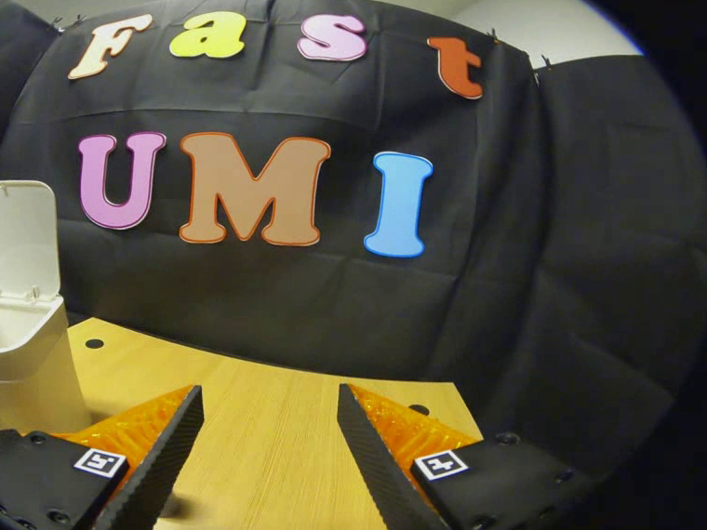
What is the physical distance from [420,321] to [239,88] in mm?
789

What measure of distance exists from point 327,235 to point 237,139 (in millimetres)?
333

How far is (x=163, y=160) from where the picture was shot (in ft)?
1.963

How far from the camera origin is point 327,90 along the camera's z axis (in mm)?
648

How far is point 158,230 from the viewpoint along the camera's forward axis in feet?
2.029

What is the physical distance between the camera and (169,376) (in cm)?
51.3

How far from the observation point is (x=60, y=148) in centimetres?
52.3

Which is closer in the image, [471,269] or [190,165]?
[190,165]

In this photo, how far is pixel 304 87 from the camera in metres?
0.637

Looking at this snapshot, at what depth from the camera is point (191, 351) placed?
0.636 meters

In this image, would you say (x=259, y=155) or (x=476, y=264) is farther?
(x=476, y=264)

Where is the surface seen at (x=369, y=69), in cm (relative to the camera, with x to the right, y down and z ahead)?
(8.9, -58.2, 66.2)

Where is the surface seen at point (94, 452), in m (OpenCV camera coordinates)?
(-0.070, 0.064, 0.047)

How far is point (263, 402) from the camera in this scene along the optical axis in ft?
1.696

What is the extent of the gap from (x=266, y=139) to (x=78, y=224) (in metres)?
0.578

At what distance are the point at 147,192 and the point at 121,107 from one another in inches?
12.78

